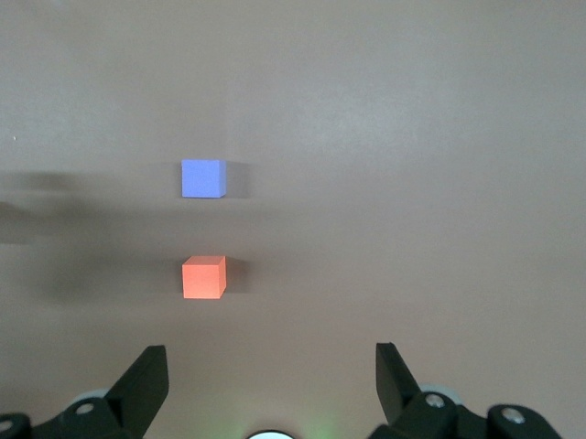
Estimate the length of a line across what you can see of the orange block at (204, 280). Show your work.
Real span: about 7.4 cm
Endpoints: (204, 256), (204, 298)
Span in pixels = 298 - 256 = 42 px
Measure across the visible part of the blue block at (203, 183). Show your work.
Real span: about 6.0 cm
Endpoints: (203, 160), (203, 198)
Span in pixels = 198 - 160 = 38 px
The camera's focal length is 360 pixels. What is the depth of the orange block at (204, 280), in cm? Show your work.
Depth = focal length * real span / span in pixels = 360 * 7.4 / 42 = 63.4 cm
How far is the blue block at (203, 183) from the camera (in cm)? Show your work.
Depth = focal length * real span / span in pixels = 360 * 6.0 / 38 = 56.8 cm
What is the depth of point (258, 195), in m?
0.630
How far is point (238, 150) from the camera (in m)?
0.615
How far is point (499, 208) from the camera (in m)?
0.631
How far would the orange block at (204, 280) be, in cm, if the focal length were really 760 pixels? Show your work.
Depth = focal length * real span / span in pixels = 760 * 7.4 / 42 = 133.9 cm
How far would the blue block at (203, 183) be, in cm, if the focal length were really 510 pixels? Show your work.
Depth = focal length * real span / span in pixels = 510 * 6.0 / 38 = 80.5 cm
